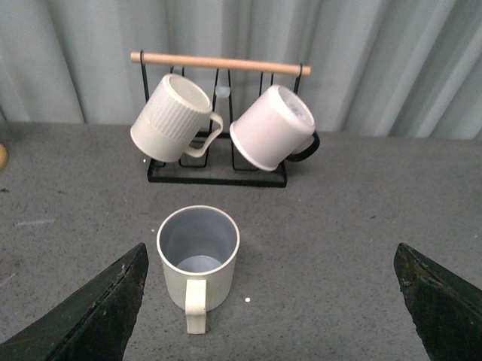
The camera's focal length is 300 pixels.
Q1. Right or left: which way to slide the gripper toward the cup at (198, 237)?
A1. left

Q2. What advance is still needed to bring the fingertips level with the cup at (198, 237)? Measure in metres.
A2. 0.203

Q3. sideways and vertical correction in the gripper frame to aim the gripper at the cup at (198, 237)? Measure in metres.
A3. 0.060 to the left / 0.165 down

